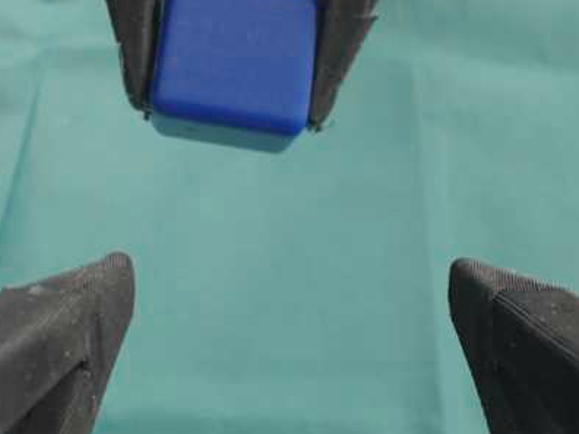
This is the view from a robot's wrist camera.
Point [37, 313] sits 124 mm from the camera.
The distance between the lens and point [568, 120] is 582 mm.
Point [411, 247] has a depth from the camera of 515 mm.
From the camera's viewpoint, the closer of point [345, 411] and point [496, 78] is point [345, 411].
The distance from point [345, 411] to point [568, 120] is 249 mm.
